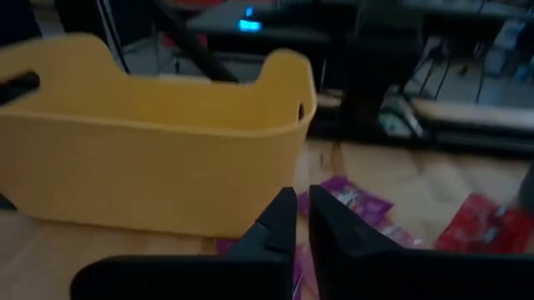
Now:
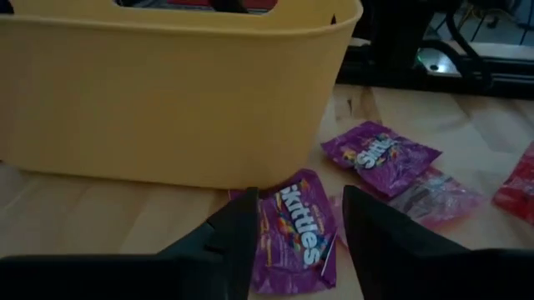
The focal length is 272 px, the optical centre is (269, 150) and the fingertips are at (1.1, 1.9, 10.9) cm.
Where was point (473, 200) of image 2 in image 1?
[417, 245]
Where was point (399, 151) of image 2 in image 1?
[358, 203]
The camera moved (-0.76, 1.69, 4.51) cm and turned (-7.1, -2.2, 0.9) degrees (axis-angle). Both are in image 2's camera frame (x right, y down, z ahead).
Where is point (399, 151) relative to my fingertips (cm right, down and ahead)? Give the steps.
Same point in image 1: (358, 203)
Lens distortion: small
With the camera's turn undone = (358, 203) rotated by (7.1, 2.2, -0.9) degrees = (369, 168)
Disparity in x = 369 - 399 = -30 px
Pixels from centre = 369 - 269 = 100 px
Depth = (focal length × move right - pixels from centre × move ahead) / disparity = (272 × (-0.76) - 100 × 4.51) / (-30) = (-206.72 - 451) / (-30) = -657.72 / (-30) = 21.9 cm
Right of the camera = (x - centre x) × depth / focal length = (399 - 269) × 21.9 / 272 = 10.5 cm
Down from the camera = (y - centre y) × depth / focal length = (151 - 150) × 21.9 / 272 = 0.1 cm
Offset = (right, down, depth) - fingertips = (10.5, 0.1, 21.9) - (1.1, 1.9, 10.9) = (9.4, -1.8, 11.0) cm
Would the fingertips close on that exact spot? no
